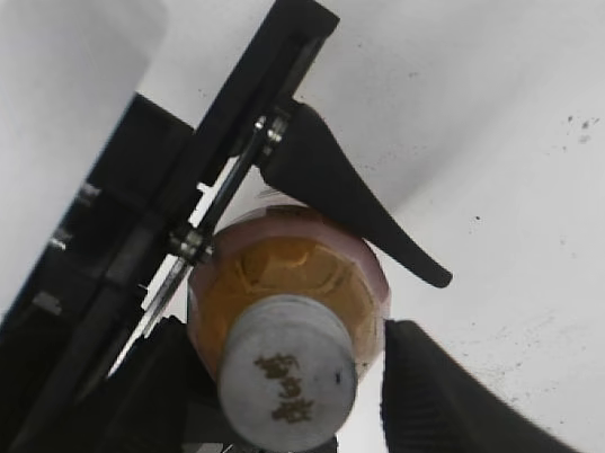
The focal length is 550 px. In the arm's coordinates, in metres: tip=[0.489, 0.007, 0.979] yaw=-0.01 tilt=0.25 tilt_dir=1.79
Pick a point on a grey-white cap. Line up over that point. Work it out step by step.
Grey-white cap: pixel (286, 372)
Going straight down, the gripper lands at: (286, 366)
Error right in the picture ≈ 0.000 m
Error up in the picture ≈ 0.002 m
Picture right, in the arm's axes = (cos(yaw), sin(yaw)) = (cos(-0.01), sin(-0.01)) = (1.000, -0.010)
Picture up, in the arm's axes = (-sin(yaw), cos(yaw)) = (0.010, 1.000)
Move = error right * picture right + error up * picture up = 0.000 * (1.000, -0.010) + 0.002 * (0.010, 1.000) = (0.000, 0.002) m
New position = tip + move = (0.489, 0.007) + (0.000, 0.002) = (0.489, 0.009) m
Distance to move = sqrt(0.000^2 + 0.002^2) = 0.002 m
Lined up to begin with (within 0.02 m)? 0.002 < 0.02, so yes
